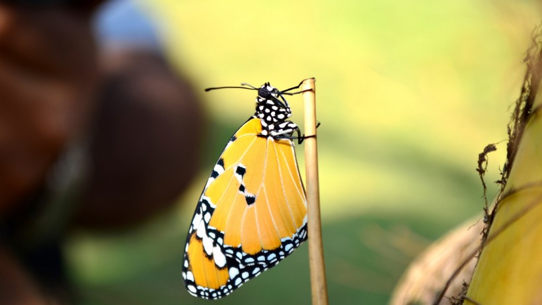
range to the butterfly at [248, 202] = 22.5 cm.
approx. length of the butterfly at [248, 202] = 5.0 cm.
